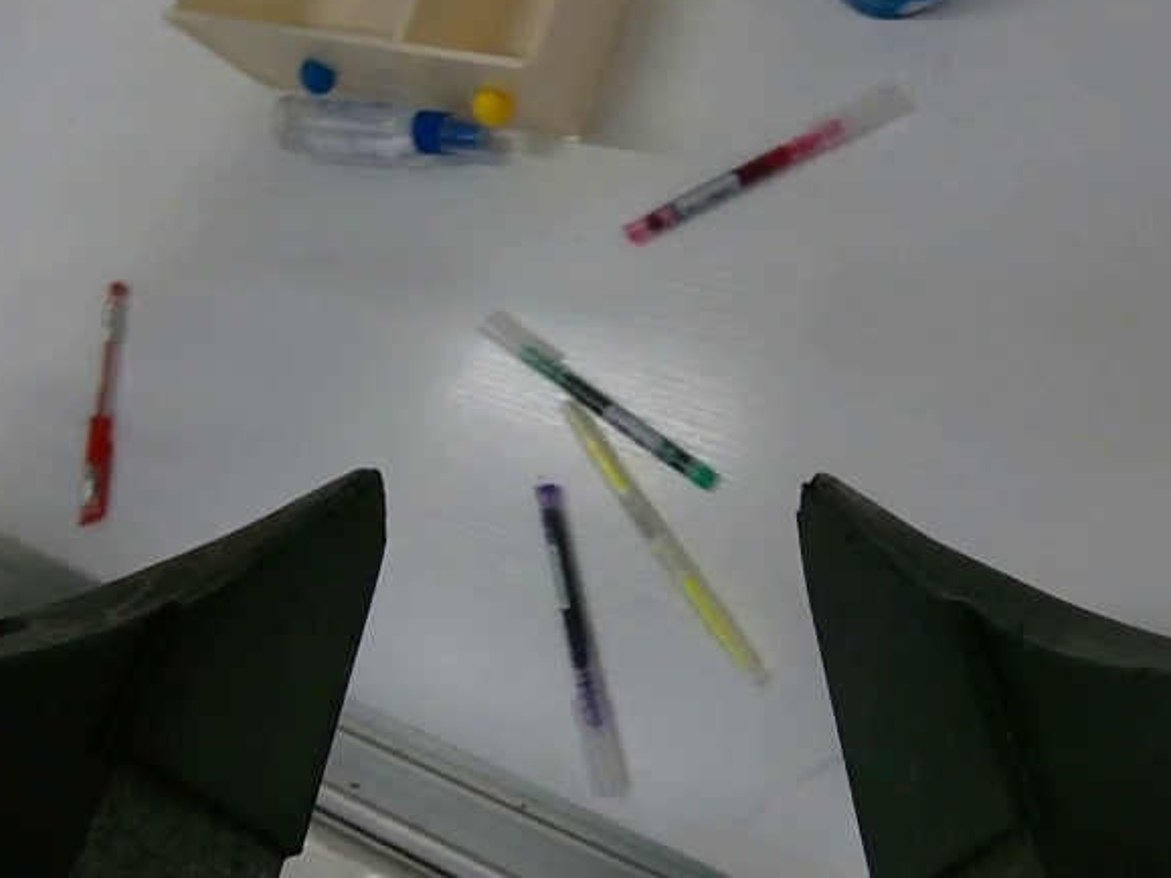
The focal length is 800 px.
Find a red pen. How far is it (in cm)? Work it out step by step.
Location: (98, 478)
Endpoints: (92, 522), (118, 282)
Apparent size = √((118 − 92)² + (522 − 282)²) = 241 px
Actual size ≈ 14.8 cm
Distance from the camera = focal length × actual size ÷ apparent size = 800 × 14.8 ÷ 241 = 49.1 cm
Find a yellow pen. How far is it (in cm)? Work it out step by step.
Location: (650, 522)
Endpoints: (564, 404), (761, 683)
Apparent size = √((761 − 564)² + (683 − 404)²) = 342 px
Actual size ≈ 15.6 cm
Distance from the camera = focal length × actual size ÷ apparent size = 800 × 15.6 ÷ 342 = 36.5 cm
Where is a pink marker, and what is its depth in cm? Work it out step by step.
Location: (878, 108)
Endpoints: (635, 242), (904, 93)
Apparent size = √((904 − 635)² + (242 − 93)²) = 308 px
Actual size ≈ 14.2 cm
Distance from the camera = focal length × actual size ÷ apparent size = 800 × 14.2 ÷ 308 = 36.9 cm
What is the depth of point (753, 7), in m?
0.393
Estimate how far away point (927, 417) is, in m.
0.338
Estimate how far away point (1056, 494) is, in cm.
31.9
